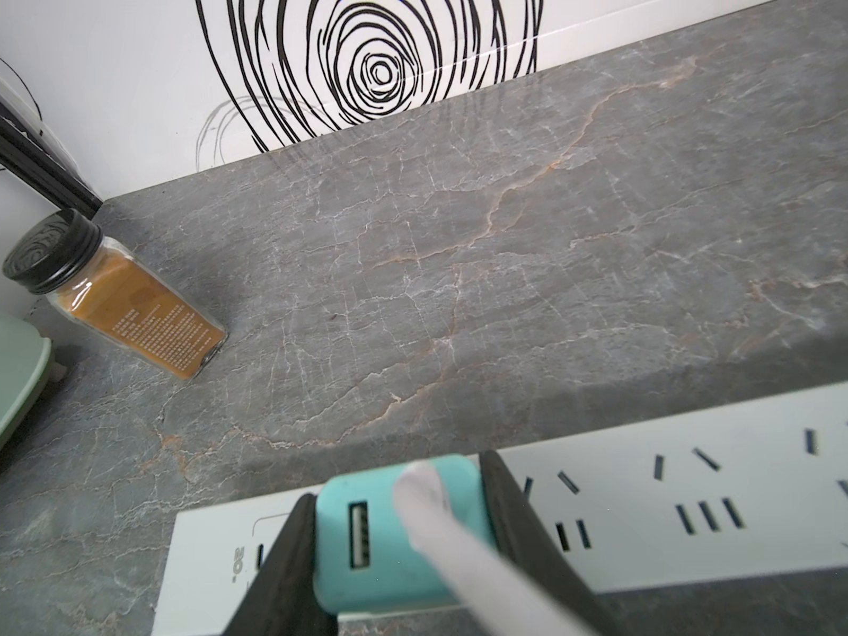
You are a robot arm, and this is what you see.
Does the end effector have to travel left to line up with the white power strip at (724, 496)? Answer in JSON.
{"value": false}
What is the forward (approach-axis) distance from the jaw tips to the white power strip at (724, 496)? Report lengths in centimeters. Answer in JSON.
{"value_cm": 1.3}
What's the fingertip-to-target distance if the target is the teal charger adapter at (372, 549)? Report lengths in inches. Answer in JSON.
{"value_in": 1.0}
